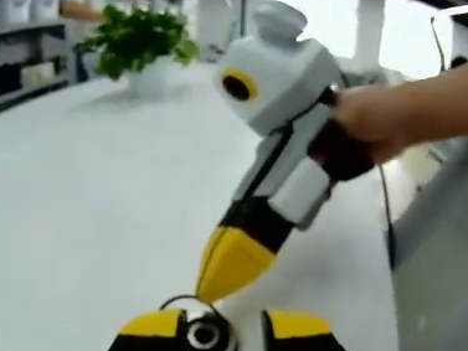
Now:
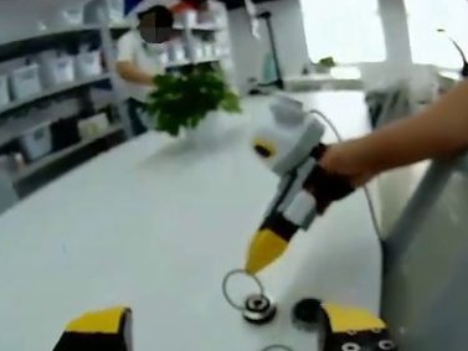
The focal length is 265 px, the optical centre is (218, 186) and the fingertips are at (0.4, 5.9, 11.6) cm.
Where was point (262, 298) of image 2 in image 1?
[214, 326]
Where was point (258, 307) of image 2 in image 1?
[207, 344]
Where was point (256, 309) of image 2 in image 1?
[203, 347]
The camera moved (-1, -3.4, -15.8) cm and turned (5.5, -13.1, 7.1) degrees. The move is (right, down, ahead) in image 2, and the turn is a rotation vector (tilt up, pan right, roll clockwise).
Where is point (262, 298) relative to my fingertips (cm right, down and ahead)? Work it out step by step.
Match in image 1: (214, 326)
Lens distortion: large, but it mostly cancels out here
With the camera's turn undone = (214, 326) rotated by (-5.5, 13.1, -7.1) degrees = (298, 361)
Parallax in y = 361 − 298 = 63 px
Pixels from centre = 361 − 186 = 175 px
Depth = (focal length × move down − pixels from centre × move ahead) ÷ parallax = (265 × (-3.4) − 175 × (-15.8)) ÷ 63 = (-901 − (-2765)) ÷ 63 = 1864 ÷ 63 = 29.6 cm
Right of the camera ≈ 5.4 cm
Down from the camera ≈ 13.5 cm
Offset = (right, down, depth) − fingertips = (5.4, 13.5, 29.6) − (0.4, 5.9, 11.6) = (5.0, 7.6, 18.0) cm
Would the fingertips close on that exact spot? no
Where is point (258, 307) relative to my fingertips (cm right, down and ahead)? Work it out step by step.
Match in image 1: (207, 344)
Lens distortion: large, but it mostly cancels out here
With the camera's turn undone = (207, 344) rotated by (-5.5, 13.1, -7.1) degrees = (293, 382)
Parallax in y = 382 − 307 = 75 px
Pixels from centre = 382 − 186 = 196 px
Depth = (focal length × move down − pixels from centre × move ahead) ÷ parallax = (265 × (-3.4) − 196 × (-15.8)) ÷ 75 = (-901 − (-3096.8)) ÷ 75 = 2195.8 ÷ 75 = 29.3 cm
Right of the camera ≈ 4.9 cm
Down from the camera ≈ 14.7 cm
Offset = (right, down, depth) − fingertips = (4.9, 14.7, 29.3) − (0.4, 5.9, 11.6) = (4.5, 8.8, 17.7) cm
Would the fingertips close on that exact spot? no
